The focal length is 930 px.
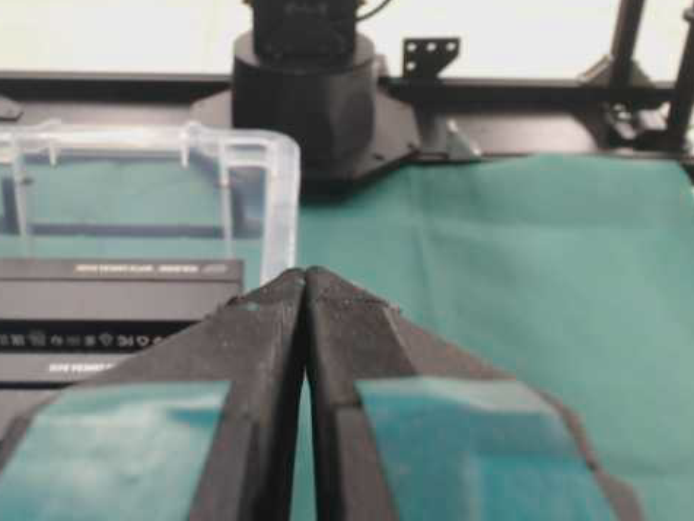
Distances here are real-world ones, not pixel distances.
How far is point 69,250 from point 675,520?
0.369 m

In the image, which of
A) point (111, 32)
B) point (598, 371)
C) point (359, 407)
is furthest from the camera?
point (111, 32)

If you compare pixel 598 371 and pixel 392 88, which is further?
pixel 392 88

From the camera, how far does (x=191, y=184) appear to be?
1.702ft

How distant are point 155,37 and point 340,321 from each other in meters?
2.578

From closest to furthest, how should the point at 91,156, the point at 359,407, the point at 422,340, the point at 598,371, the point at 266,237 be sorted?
the point at 359,407 → the point at 422,340 → the point at 266,237 → the point at 91,156 → the point at 598,371

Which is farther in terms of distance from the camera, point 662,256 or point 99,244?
point 662,256

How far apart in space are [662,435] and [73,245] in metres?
0.365

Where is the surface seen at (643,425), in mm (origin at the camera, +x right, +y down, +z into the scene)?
(178, 99, 580)

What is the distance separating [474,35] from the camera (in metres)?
2.366

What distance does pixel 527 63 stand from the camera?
2.192 metres

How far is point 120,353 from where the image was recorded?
0.456m

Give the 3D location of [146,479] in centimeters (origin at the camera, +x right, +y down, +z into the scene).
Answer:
(-2.0, 2.2, 9.3)

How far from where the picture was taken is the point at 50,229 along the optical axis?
1.780 feet

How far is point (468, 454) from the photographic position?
0.095m

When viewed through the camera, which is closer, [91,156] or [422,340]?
[422,340]

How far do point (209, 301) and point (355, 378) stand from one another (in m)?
0.351

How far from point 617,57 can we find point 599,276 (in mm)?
284

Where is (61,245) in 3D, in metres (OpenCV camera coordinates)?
(-0.167, -0.009, 0.550)

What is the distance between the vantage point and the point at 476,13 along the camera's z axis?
2518 mm

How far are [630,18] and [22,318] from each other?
25.53 inches

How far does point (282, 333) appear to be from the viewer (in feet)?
0.427

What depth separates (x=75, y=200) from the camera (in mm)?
530
